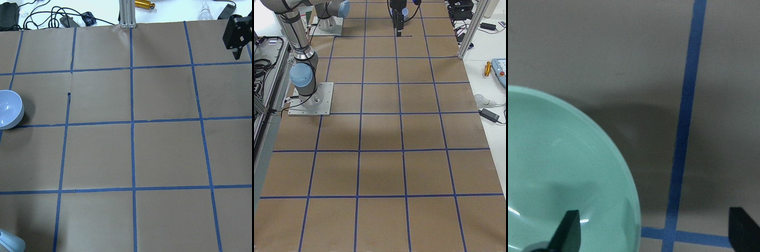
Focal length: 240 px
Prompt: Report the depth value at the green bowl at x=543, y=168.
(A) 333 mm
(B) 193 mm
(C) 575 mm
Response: (B) 193 mm

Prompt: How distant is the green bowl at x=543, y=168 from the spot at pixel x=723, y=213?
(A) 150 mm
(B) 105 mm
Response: (A) 150 mm

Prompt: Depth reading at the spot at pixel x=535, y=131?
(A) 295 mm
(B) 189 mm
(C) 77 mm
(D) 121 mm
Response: (B) 189 mm

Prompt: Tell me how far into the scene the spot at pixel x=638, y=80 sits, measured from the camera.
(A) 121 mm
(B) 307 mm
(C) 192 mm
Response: (C) 192 mm

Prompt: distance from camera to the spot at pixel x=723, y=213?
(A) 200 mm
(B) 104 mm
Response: (A) 200 mm

